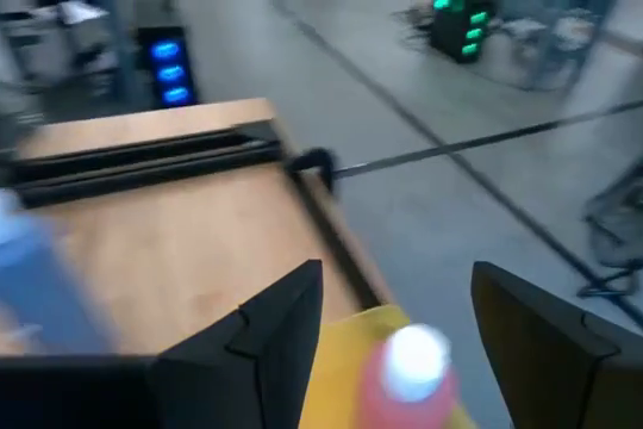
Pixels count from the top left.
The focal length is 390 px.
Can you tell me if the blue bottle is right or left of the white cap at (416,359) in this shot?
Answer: left
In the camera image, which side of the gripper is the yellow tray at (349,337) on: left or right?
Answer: left
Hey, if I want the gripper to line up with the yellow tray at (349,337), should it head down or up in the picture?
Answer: down
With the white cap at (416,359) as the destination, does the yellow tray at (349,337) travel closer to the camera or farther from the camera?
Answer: closer
